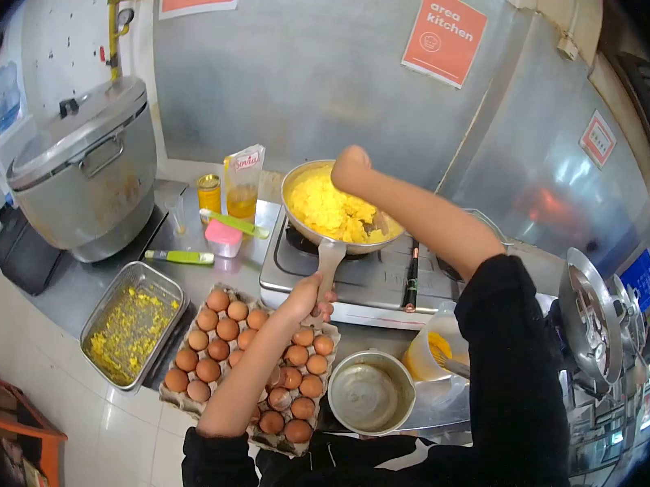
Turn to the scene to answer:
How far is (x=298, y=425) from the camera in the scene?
355 mm

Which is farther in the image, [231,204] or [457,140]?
[457,140]

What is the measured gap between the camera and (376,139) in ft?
2.581

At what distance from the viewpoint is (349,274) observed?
22.82 inches

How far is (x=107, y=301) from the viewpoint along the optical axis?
43.4 centimetres

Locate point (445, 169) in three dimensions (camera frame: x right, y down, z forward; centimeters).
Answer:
(45.1, -27.8, 83.0)

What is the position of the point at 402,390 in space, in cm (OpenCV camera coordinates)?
(18.3, 34.0, 48.7)

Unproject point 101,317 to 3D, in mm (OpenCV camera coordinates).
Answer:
(-554, 180, 410)

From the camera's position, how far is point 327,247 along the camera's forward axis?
1.538ft

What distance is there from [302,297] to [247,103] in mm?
678

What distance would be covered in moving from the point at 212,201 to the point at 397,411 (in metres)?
0.729

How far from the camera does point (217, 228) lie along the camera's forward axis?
2.017ft

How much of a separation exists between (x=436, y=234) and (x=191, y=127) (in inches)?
35.28

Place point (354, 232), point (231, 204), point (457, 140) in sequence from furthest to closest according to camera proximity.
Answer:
1. point (457, 140)
2. point (231, 204)
3. point (354, 232)

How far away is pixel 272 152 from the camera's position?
0.878 m

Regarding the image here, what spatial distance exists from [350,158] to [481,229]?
21.0 centimetres

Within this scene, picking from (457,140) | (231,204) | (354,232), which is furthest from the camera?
(457,140)

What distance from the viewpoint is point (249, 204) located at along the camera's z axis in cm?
68.6

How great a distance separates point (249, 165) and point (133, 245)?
46.6 centimetres

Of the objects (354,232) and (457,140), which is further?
(457,140)

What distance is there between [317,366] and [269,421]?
0.482 ft

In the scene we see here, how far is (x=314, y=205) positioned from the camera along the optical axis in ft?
1.961
